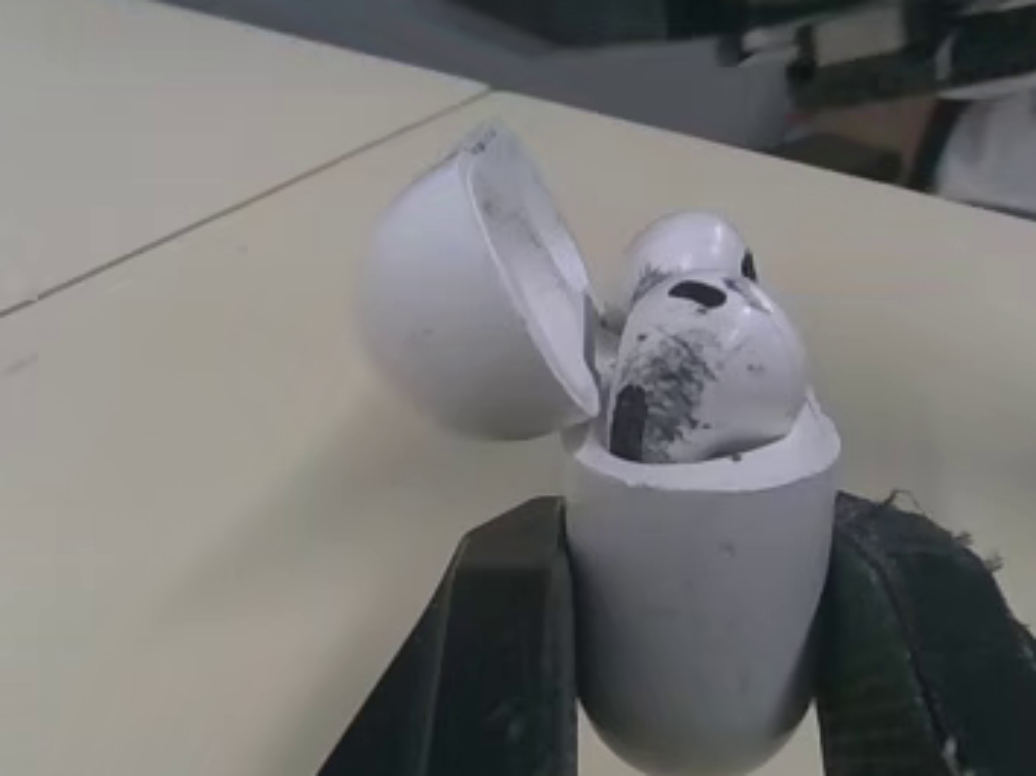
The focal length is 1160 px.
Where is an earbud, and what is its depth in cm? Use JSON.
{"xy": [710, 360], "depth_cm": 7.9}
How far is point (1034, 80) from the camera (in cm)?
21.2
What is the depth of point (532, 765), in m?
0.06
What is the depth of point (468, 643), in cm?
7.2
